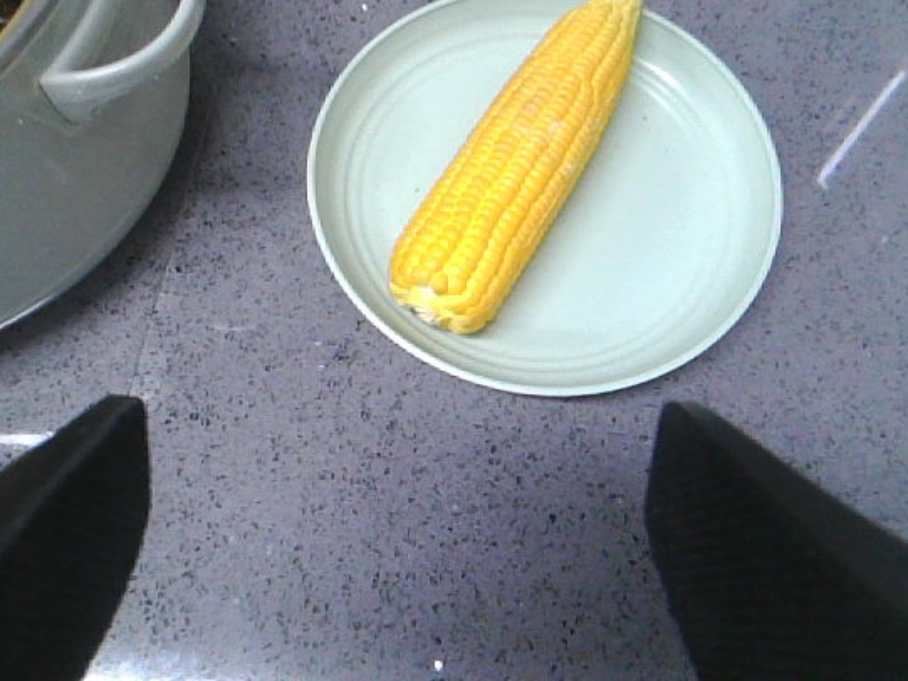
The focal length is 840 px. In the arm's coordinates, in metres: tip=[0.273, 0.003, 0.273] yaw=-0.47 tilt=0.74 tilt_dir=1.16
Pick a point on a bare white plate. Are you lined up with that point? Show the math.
Bare white plate: at (655, 257)
Spot straight below the gripper: (422, 533)
Gap right in the picture ≈ 0.097 m
Gap up in the picture ≈ 0.110 m
Picture right, in the arm's axes = (cos(yaw), sin(yaw)) = (cos(-0.47), sin(-0.47)) = (0.892, -0.453)
Picture up, in the arm's axes = (-sin(yaw), cos(yaw)) = (0.453, 0.892)
Move = gap right × picture right + gap up × picture up = 0.097 × (0.892, -0.453) + 0.110 × (0.453, 0.892) = (0.136, 0.054) m
New position = tip + move = (0.273, 0.003) + (0.136, 0.054) = (0.409, 0.057) m
Distance to move = √(0.136² + 0.054²) = 0.146 m
Lined up (within 0.02 m)? 0.146 ≥ 0.02, so no
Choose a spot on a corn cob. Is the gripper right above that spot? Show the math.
Corn cob: at (462, 254)
Spot straight below the gripper: (422, 533)
Gap right in the picture ≈ 0.015 m
Gap up in the picture ≈ 0.095 m
Picture right, in the arm's axes = (cos(yaw), sin(yaw)) = (cos(-0.47), sin(-0.47)) = (0.892, -0.453)
Picture up, in the arm's axes = (-sin(yaw), cos(yaw)) = (0.453, 0.892)
Move = gap right × picture right + gap up × picture up = 0.015 × (0.892, -0.453) + 0.095 × (0.453, 0.892) = (0.056, 0.078) m
New position = tip + move = (0.273, 0.003) + (0.056, 0.078) = (0.329, 0.081) m
Distance to move = √(0.056² + 0.078²) = 0.096 m
Lined up (within 0.02 m)? 0.096 ≥ 0.02, so no
